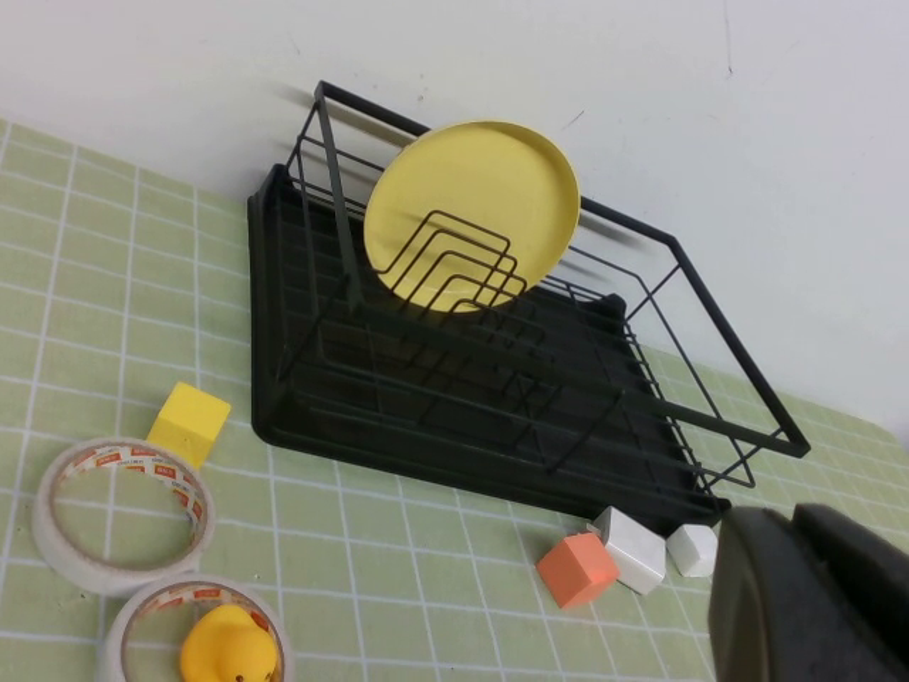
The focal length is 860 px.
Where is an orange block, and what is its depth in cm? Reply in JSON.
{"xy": [578, 569], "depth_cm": 58.9}
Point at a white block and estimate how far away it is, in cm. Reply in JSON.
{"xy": [635, 547], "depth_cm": 64.6}
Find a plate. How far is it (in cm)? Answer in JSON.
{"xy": [472, 213], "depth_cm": 75.3}
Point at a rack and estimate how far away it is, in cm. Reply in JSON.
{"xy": [521, 394], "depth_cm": 75.7}
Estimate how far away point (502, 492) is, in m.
0.649
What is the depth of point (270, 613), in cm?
46.1
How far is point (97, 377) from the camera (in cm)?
53.9
